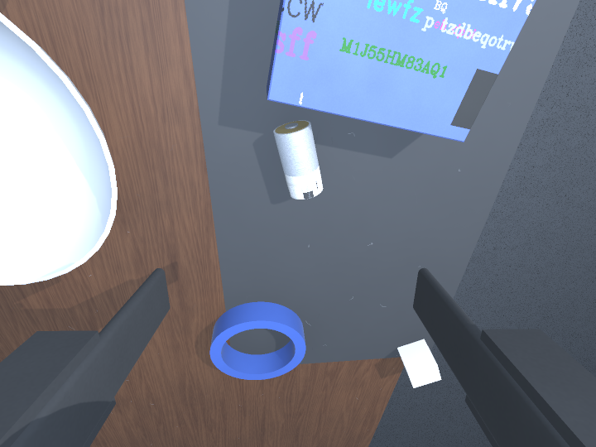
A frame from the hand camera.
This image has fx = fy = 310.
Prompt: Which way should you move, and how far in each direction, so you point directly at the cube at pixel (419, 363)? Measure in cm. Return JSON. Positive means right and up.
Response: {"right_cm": 14.4, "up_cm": -21.2}

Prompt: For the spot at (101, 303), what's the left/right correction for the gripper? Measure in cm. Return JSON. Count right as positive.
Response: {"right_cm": -18.3}

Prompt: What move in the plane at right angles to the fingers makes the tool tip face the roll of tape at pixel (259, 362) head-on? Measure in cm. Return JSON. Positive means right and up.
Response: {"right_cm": -3.9, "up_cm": -20.8}

